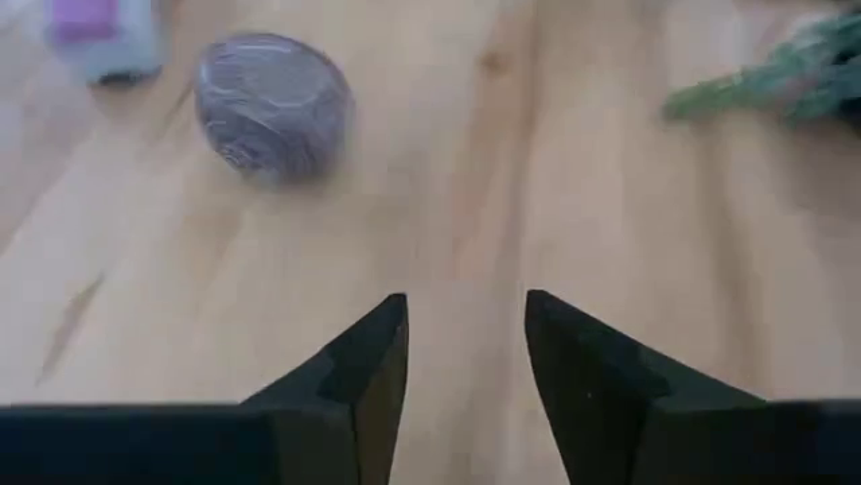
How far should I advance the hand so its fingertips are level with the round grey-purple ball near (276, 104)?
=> About 81 millimeters
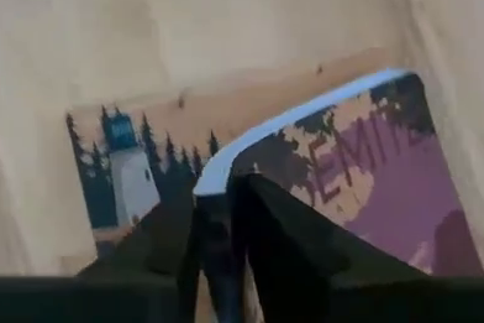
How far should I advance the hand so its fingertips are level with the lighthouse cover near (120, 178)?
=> About 65 millimeters
